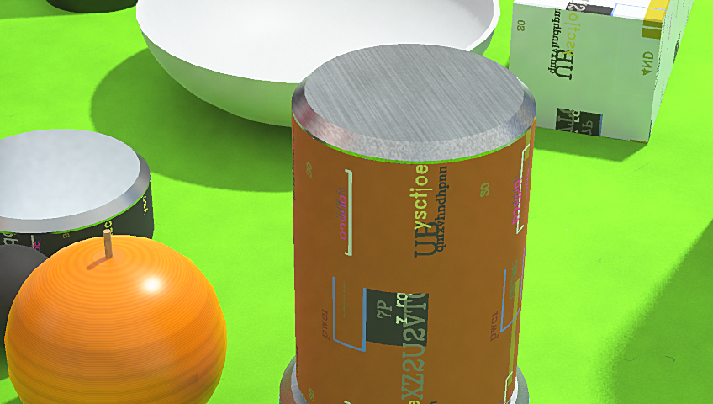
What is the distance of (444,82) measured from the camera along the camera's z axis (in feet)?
1.48

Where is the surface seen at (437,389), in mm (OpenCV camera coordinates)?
(25, 58, 459)

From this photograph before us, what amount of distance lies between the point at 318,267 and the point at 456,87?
0.225ft

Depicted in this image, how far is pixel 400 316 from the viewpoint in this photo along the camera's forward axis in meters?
0.44

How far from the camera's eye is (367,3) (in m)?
0.82

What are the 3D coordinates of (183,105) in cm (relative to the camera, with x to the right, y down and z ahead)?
(-8.8, -4.9, 75.5)

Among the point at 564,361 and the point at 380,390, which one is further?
the point at 564,361

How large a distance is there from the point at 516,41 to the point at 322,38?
13.6 cm

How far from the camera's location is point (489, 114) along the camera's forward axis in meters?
0.43

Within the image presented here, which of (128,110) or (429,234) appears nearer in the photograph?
(429,234)

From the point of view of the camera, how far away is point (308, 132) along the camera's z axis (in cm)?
43.2

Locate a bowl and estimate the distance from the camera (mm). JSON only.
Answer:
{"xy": [293, 41], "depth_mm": 810}

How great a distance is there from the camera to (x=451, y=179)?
42.2 centimetres

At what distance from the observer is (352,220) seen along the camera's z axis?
43.3 cm

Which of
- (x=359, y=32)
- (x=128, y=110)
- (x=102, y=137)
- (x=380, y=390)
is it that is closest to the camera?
(x=380, y=390)

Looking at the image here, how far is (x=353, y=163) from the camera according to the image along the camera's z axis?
42.3 centimetres

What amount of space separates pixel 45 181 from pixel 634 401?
0.26 m

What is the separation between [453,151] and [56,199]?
239mm
